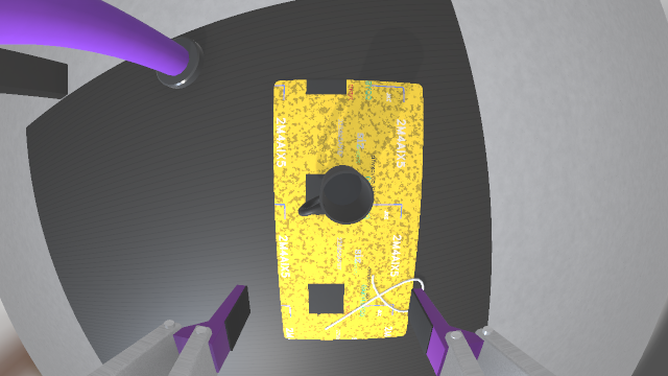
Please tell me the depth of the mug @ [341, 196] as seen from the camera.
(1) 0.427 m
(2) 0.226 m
(1) 0.427 m
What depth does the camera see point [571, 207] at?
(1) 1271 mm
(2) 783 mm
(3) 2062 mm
(1) 1271 mm
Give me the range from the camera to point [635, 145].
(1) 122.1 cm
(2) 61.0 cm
(1) 122.1 cm
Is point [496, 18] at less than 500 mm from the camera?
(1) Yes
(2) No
(2) No
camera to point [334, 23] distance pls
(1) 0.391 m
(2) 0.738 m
(1) 0.391 m
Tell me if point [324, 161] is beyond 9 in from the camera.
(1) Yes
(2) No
(1) Yes
